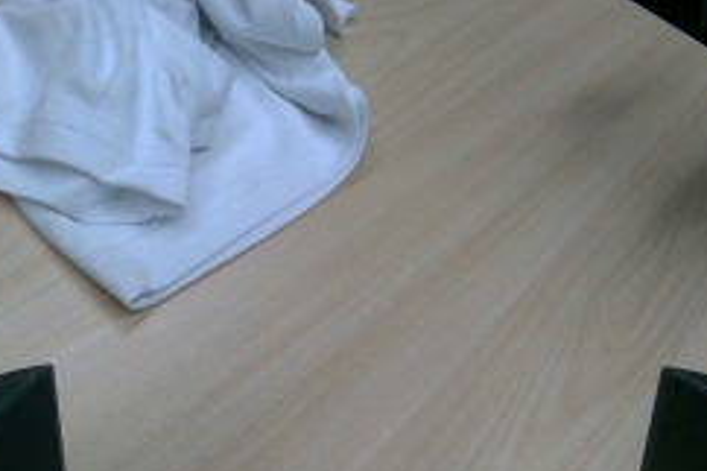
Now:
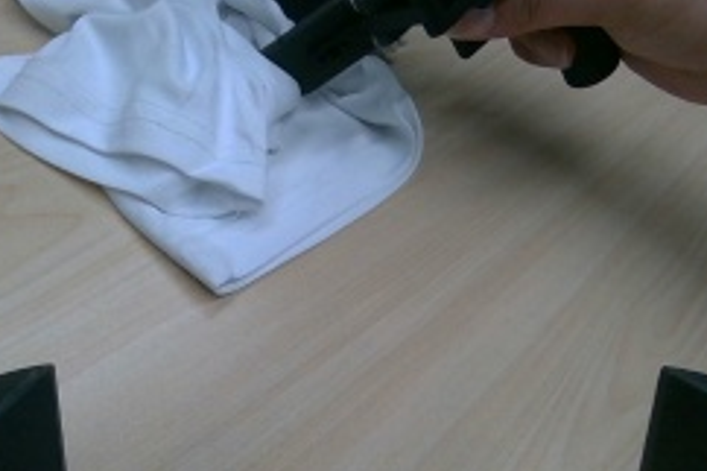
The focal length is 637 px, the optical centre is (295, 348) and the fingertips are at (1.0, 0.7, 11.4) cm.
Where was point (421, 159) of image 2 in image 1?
[364, 150]
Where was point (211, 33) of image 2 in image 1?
[132, 24]
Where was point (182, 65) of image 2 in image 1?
[96, 61]
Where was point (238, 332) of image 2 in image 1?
[154, 350]
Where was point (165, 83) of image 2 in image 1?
[76, 81]
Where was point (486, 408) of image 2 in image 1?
[428, 418]
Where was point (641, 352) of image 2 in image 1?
[599, 347]
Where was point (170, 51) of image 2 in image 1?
[84, 46]
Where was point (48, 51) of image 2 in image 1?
out of view
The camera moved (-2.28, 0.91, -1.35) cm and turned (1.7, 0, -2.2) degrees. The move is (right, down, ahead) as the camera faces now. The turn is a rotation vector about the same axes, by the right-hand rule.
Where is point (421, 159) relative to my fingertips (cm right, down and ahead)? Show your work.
Same point in image 1: (364, 150)
Lens distortion: small
Corrected for the turn = (364, 150) rotated by (-1.7, 0, 2.2) degrees = (371, 173)
Parallax in x = 371 - 421 = -50 px
Pixels from centre = 371 - 295 = 76 px
Depth = (focal length * move right - pixels from centre * move ahead) / parallax = (637 * (-2.28) - 76 * (-1.35)) / (-50) = (-1452.36 - (-102.6)) / (-50) = -1349.76 / (-50) = 27.0 cm
Right of the camera = (x - centre x) * depth / focal length = (421 - 295) * 27.0 / 637 = 5.3 cm
Down from the camera = (y - centre y) * depth / focal length = (159 - 348) * 27.0 / 637 = -8.0 cm
Offset = (right, down, depth) - fingertips = (5.3, -8.0, 27.0) - (1.0, 0.7, 11.4) = (4.3, -8.7, 15.6) cm
Between the fingers? no
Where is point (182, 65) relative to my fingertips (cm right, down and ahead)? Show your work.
Same point in image 1: (96, 61)
Lens distortion: small
Corrected for the turn = (96, 61) rotated by (-1.7, 0, 2.2) degrees = (109, 76)
Parallax in x = 109 - 182 = -73 px
Pixels from centre = 109 - 295 = -186 px
Depth = (focal length * move right - pixels from centre * move ahead) / parallax = (637 * (-2.28) - (-186) * (-1.35)) / (-73) = (-1452.36 - 251.1) / (-73) = -1703.46 / (-73) = 23.3 cm
Right of the camera = (x - centre x) * depth / focal length = (182 - 295) * 23.3 / 637 = -4.1 cm
Down from the camera = (y - centre y) * depth / focal length = (65 - 348) * 23.3 / 637 = -10.4 cm
Offset = (right, down, depth) - fingertips = (-4.1, -10.4, 23.3) - (1.0, 0.7, 11.4) = (-5.1, -11.1, 11.9) cm
Between the fingers? no
